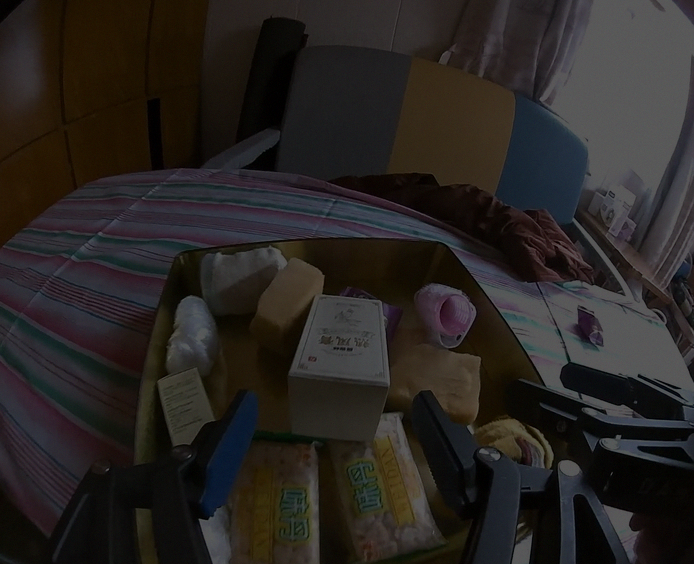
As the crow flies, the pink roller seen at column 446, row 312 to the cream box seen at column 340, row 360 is 107 millimetres.
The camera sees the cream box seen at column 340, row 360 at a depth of 154 millimetres.
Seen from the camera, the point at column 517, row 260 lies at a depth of 405 millimetres.
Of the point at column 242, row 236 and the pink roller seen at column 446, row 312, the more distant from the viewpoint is the point at column 242, row 236.
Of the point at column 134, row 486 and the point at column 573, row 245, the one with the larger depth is the point at column 573, row 245.
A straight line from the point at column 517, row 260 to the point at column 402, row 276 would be 222 millimetres long.
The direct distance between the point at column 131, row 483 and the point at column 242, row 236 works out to 333 millimetres.
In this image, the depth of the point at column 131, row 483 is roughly 52 millimetres.
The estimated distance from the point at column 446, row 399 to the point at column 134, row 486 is 189 millimetres.
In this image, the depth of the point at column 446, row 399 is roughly 185 millimetres.
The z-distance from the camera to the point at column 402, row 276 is 327 millimetres.
